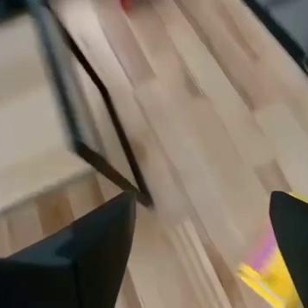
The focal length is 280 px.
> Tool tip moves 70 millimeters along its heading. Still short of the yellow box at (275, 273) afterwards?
no
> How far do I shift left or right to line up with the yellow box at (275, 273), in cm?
For the yellow box at (275, 273): 5.2 centimeters right.
